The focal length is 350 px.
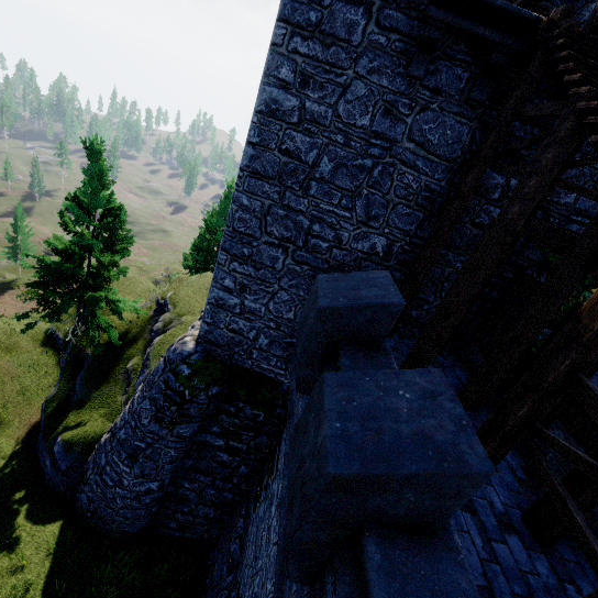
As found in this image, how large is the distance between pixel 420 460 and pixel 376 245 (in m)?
6.43

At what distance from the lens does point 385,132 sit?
304 inches

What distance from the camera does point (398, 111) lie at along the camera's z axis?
753 centimetres

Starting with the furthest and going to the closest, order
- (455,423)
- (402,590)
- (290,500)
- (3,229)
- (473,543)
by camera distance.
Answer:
1. (3,229)
2. (473,543)
3. (290,500)
4. (455,423)
5. (402,590)

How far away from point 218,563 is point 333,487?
37.5ft

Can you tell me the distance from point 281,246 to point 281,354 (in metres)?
3.24

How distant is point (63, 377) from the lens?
15.6m

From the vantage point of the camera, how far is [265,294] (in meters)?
9.54

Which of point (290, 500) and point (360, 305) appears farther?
point (360, 305)

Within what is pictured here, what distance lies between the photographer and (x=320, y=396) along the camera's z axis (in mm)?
3768

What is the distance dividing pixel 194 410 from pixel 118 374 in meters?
7.28

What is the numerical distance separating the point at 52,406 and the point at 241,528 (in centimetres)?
982

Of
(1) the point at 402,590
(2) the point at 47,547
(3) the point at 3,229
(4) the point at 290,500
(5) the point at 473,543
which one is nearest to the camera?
(1) the point at 402,590

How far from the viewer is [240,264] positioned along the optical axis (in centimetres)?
927

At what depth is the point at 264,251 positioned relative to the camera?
906 cm

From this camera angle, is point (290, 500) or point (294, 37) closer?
point (290, 500)

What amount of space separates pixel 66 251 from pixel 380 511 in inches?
635

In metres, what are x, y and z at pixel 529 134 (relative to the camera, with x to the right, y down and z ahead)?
(4.65, -3.31, 7.47)

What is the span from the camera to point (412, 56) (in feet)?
23.4

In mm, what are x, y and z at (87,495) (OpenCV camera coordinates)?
(-7438, 6903, 11771)

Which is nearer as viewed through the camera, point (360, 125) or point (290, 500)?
point (290, 500)

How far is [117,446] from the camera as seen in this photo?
11052 mm

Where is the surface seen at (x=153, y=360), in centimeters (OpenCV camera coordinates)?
(-582, 245, 1372)
